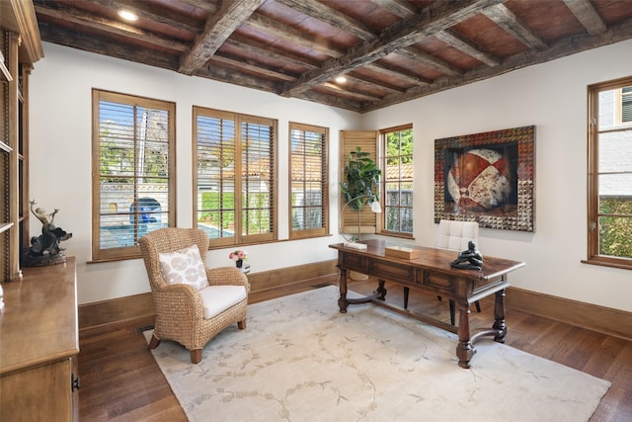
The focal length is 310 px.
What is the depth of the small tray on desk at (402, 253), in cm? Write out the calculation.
Edges: (384, 250), (418, 255)
Physical size ≈ 33.0 cm
Apparent size = √((418 - 384)² + (255 - 250)²) = 34 px
Depth = focal length · physical size / apparent size = 310 · 33.0 / 34 = 300.9 cm
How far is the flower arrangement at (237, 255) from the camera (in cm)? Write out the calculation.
Edges: (228, 256), (246, 254)
Physical size ≈ 22.6 cm
Apparent size = √((246 - 228)² + (256 - 254)²) = 18 px
Depth = focal length · physical size / apparent size = 310 · 22.6 / 18 = 389.2 cm
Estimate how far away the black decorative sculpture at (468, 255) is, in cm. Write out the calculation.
Edges: (450, 263), (483, 262)
Physical size ≈ 26.3 cm
Apparent size = √((483 - 450)² + (263 - 262)²) = 33 px
Depth = focal length · physical size / apparent size = 310 · 26.3 / 33 = 247.1 cm
